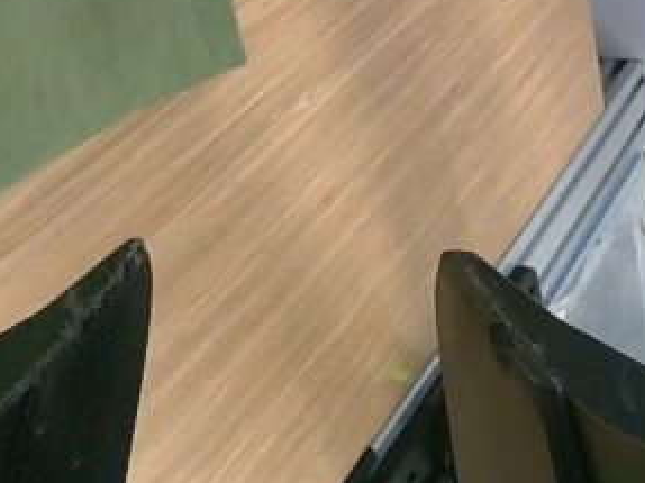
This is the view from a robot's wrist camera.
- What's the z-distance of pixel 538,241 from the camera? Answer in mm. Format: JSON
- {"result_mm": 538}
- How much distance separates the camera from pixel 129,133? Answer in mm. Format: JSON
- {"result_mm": 284}
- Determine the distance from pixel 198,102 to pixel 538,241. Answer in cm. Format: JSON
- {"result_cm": 29.4}
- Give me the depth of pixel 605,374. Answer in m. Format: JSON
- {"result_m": 0.090}
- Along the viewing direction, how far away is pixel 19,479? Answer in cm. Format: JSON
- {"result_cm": 8.2}
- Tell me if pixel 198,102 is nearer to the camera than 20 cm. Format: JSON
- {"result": false}
